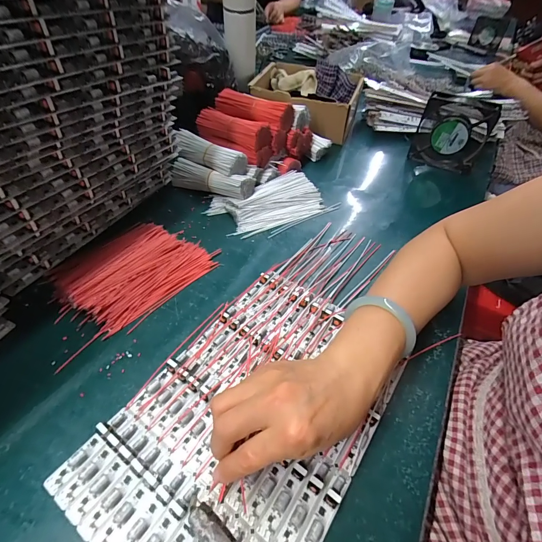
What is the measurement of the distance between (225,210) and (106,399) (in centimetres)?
30.9

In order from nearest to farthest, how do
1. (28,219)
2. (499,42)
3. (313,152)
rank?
(28,219)
(313,152)
(499,42)

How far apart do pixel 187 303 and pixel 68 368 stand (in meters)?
0.133

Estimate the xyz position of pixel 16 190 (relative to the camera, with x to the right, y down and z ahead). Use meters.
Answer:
(-0.254, -0.080, 0.315)

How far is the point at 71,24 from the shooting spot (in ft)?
0.936

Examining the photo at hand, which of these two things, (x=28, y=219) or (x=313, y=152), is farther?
(x=313, y=152)

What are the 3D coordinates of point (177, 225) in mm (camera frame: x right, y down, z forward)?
(-141, -69, 477)

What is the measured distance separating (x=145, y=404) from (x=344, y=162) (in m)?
0.536

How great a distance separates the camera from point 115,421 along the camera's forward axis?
277 millimetres

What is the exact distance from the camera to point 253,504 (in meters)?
0.245

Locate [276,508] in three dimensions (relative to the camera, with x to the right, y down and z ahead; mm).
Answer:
(4, 182, 243)

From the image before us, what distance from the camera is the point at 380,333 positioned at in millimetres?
280

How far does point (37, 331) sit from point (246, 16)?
24.03 inches

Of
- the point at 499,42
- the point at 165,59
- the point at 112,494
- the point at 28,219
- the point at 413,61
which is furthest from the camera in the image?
the point at 499,42

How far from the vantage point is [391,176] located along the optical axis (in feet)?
2.040

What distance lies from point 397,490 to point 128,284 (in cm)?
33.7

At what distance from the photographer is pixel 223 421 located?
0.223m

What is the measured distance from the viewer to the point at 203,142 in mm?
522

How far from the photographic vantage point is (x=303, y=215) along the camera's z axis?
508 millimetres

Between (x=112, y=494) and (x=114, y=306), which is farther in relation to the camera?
(x=114, y=306)

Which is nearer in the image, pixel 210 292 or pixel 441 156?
pixel 210 292

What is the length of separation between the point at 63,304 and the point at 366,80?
0.725 meters

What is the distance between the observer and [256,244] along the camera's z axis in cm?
45.5
